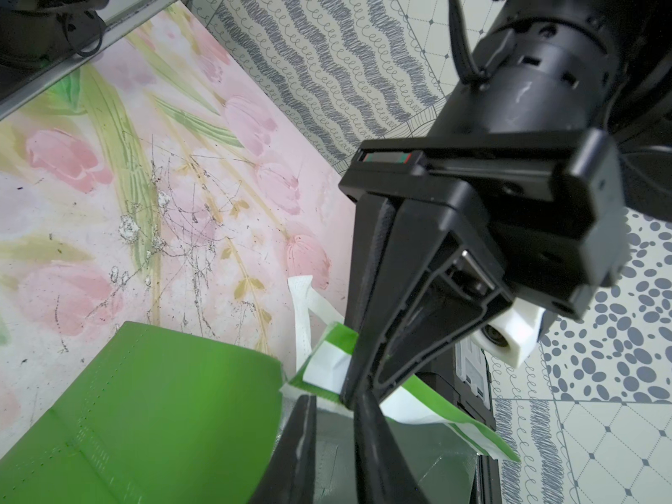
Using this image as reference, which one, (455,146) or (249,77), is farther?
(249,77)

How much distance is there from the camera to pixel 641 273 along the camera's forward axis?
1.610ft

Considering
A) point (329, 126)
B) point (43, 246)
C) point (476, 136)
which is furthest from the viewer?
point (329, 126)

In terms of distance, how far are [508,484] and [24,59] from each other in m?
0.799

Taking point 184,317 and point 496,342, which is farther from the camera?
point 184,317

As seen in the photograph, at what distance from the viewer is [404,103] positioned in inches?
21.55

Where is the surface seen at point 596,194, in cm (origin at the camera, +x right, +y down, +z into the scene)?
(6.5, -1.3, 7.1)

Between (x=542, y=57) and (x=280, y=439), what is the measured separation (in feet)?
0.464

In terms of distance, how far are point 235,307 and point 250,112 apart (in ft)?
1.034

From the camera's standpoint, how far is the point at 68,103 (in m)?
0.287

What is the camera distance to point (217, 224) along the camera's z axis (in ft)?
1.258

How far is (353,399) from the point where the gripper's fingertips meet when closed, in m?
0.013

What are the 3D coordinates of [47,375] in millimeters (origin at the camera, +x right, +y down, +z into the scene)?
(-238, 95, 231)

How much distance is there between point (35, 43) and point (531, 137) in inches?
15.57

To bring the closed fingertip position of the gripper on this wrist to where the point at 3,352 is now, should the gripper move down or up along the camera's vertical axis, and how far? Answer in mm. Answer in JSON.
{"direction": "down", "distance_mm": 24}

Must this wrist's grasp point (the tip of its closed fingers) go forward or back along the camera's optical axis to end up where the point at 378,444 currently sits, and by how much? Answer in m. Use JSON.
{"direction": "back", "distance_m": 0.029}

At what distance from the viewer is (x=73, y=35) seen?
29.6 cm

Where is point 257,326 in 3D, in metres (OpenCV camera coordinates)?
(-0.108, 0.096, 0.390)

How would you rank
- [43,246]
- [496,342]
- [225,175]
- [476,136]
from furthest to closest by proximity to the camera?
[225,175], [43,246], [496,342], [476,136]

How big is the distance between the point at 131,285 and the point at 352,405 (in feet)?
0.939

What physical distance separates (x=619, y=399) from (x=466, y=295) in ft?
1.744

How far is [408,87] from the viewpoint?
524mm

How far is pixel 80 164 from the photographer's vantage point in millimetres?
282

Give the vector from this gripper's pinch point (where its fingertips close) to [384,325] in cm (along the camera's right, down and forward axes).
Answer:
(1.7, -2.5, 0.3)

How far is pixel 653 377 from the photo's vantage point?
0.424 m

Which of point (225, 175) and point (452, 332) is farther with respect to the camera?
point (225, 175)

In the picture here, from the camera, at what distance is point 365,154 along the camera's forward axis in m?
0.134
